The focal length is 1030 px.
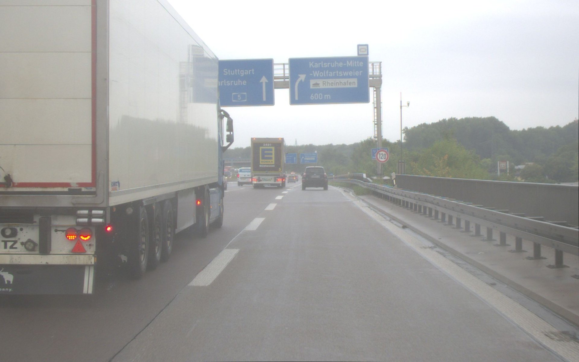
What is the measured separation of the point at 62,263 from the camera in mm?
9794

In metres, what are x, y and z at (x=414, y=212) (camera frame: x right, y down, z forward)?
(3.82, 1.06, 31.11)

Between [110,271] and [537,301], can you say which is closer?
[110,271]

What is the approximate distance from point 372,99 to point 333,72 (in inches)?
139

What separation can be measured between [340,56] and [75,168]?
225ft

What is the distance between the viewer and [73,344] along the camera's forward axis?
788cm

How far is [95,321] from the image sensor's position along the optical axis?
389 inches

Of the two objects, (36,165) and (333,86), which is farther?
(333,86)

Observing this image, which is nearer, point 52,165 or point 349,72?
point 52,165

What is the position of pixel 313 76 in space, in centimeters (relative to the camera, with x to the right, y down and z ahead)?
(196, -752, 7756)

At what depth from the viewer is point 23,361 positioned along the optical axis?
8.10 metres

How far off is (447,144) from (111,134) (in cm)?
4928

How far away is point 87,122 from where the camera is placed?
9763 millimetres

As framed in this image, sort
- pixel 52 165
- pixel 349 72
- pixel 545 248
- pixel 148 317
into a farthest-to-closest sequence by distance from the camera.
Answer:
pixel 349 72 > pixel 545 248 > pixel 148 317 > pixel 52 165

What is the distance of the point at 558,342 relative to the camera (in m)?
9.17

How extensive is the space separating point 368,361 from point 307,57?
7006 centimetres

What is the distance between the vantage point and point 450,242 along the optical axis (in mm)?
19478

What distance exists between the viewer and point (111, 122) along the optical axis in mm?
9846

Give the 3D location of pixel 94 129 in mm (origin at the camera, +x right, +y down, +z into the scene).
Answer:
(-2255, -556, 12086)

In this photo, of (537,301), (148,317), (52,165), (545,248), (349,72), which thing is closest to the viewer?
(52,165)

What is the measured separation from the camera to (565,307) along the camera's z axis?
10.6 meters

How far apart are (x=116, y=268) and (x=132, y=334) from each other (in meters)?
0.69

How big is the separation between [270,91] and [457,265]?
204 feet
